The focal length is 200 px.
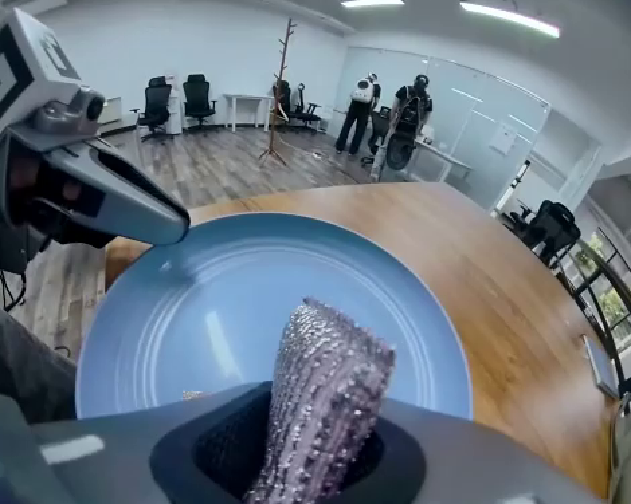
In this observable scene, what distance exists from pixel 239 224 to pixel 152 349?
0.125m

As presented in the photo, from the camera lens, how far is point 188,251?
149 mm

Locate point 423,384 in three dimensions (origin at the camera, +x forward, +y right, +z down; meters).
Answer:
(0.121, 0.081, 0.092)

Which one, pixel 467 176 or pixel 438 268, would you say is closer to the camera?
pixel 438 268

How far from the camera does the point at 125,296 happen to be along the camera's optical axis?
3.91 inches

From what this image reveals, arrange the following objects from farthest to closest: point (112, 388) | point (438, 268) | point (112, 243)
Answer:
point (438, 268) > point (112, 243) > point (112, 388)

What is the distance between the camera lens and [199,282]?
146mm

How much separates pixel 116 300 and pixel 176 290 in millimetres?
45

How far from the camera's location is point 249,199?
27.6 centimetres

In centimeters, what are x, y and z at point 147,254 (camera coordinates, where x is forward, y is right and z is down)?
(12.2, -12.4, -0.3)

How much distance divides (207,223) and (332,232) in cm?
11.6

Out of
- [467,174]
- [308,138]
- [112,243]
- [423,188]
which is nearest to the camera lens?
[112,243]

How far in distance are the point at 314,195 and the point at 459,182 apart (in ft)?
12.664

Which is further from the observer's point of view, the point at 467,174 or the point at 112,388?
the point at 467,174

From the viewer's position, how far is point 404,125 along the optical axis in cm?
208.7

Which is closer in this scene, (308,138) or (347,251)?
(347,251)

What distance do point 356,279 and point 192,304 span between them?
0.143 m

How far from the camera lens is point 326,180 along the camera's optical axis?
2.533 m

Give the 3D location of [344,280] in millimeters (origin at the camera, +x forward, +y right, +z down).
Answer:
(187, 27, 26)

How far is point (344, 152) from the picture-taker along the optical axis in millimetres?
3941

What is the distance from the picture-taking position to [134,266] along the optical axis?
0.368 ft

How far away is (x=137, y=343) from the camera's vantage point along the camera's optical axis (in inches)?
3.66

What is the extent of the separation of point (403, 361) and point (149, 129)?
4.646m
